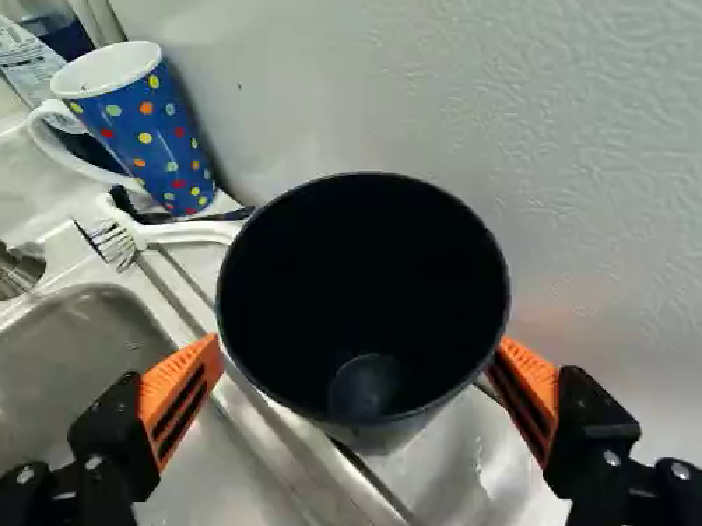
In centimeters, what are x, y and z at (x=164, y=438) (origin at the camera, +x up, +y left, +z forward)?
(-6.7, 7.1, 12.6)

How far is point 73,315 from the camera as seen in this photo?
331mm

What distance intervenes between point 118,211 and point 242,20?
0.695ft

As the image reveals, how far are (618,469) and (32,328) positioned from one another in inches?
17.52

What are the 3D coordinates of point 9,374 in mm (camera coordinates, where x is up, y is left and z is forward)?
(-109, 335, 315)

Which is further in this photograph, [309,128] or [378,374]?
[378,374]

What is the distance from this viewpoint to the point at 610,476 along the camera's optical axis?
10.0 cm

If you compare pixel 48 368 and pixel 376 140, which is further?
pixel 48 368

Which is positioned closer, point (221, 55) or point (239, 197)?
point (221, 55)

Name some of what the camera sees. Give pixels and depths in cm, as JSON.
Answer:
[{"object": "bottle", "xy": [28, 34], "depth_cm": 25.8}, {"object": "upright cup", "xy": [367, 272], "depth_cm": 16.5}, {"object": "dotted blue mug", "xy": [147, 132], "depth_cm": 27.7}, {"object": "white brush", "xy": [175, 235], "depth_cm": 31.9}]

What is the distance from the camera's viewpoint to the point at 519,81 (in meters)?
0.102

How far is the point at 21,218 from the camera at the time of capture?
0.364m

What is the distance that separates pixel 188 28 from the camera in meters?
0.231

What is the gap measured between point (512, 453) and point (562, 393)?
0.137m

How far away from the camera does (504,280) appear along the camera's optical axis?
9.6 cm

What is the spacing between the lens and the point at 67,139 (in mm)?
343

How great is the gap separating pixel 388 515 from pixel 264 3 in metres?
0.292

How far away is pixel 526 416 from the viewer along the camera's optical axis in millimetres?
133
